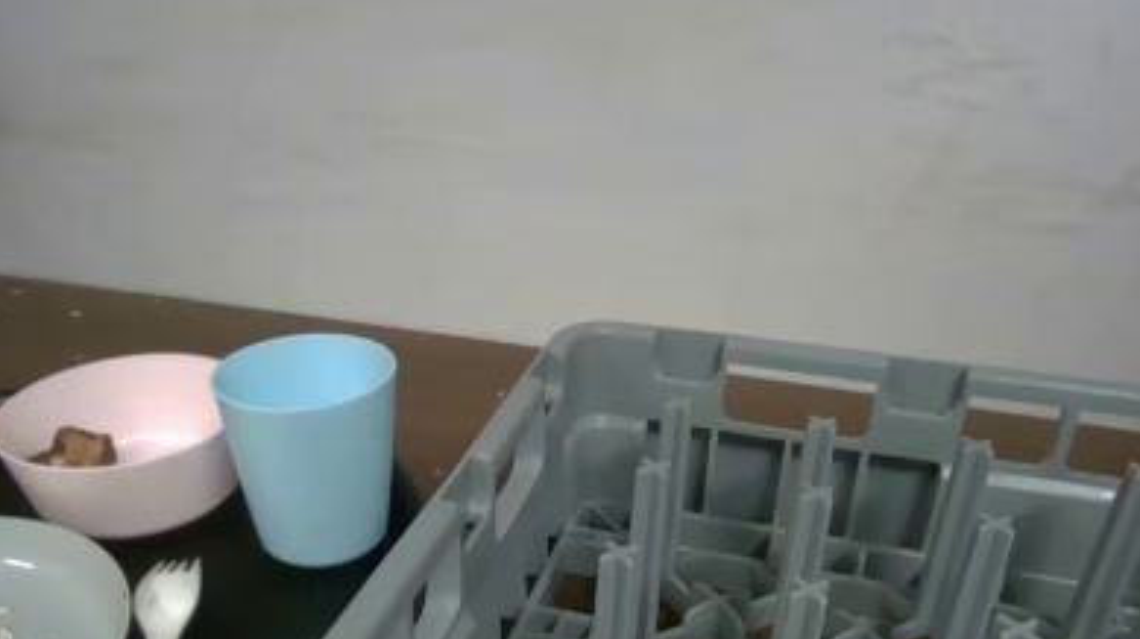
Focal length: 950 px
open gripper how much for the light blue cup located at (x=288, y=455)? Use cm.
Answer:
6.5 centimeters.
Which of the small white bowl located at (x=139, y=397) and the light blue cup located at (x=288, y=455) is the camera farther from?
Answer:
The small white bowl.
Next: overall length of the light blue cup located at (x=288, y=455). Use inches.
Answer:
4.1 inches.
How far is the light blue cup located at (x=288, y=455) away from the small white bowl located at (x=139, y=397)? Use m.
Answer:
0.159 meters.
